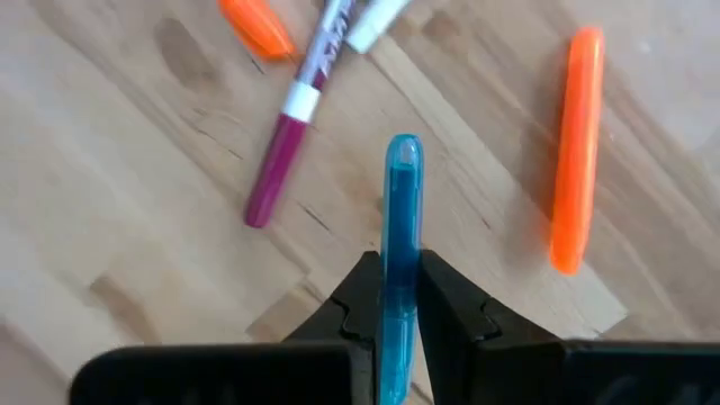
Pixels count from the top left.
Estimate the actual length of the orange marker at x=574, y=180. 3.7in.
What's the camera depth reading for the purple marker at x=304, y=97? 5.5in.
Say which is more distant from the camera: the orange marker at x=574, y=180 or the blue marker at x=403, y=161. The orange marker.
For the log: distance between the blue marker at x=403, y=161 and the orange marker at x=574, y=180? 3.3in.
